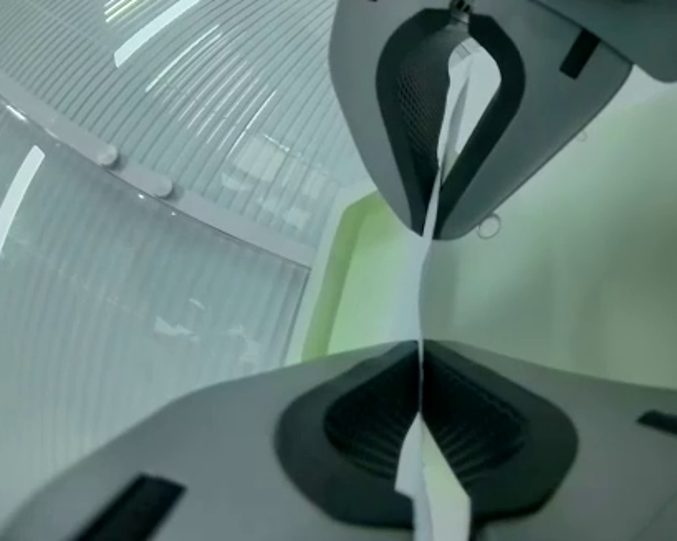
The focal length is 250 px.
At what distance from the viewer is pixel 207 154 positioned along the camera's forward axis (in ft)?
1.127

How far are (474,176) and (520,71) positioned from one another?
45 millimetres

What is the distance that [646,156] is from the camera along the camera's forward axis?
7.7 cm

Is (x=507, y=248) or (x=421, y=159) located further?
(x=507, y=248)

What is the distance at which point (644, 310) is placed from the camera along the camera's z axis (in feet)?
0.259

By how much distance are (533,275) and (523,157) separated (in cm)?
11.8

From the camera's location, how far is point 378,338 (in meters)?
0.266

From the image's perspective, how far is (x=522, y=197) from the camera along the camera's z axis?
0.544 ft

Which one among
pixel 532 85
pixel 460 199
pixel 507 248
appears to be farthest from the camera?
pixel 507 248

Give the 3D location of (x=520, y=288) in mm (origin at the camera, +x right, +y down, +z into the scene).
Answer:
(133, 19, 155)

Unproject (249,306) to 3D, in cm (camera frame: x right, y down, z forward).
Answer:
(-12.8, 5.3, 37.2)

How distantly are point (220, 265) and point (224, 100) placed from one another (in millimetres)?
254

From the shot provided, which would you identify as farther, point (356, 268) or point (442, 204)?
point (356, 268)

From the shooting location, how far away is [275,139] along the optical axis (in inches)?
15.03

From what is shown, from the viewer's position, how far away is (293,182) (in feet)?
1.302

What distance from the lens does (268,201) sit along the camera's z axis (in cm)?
38.2

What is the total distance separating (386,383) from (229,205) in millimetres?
357

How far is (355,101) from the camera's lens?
0.308 ft

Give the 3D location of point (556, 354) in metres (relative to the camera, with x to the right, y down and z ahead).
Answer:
(0.136, 0.064, 0.123)

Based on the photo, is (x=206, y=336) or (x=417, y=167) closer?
(x=417, y=167)

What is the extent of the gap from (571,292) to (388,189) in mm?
144

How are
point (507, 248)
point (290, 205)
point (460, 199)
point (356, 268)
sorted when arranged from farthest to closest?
1. point (290, 205)
2. point (356, 268)
3. point (507, 248)
4. point (460, 199)

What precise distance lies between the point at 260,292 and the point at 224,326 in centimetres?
6.9
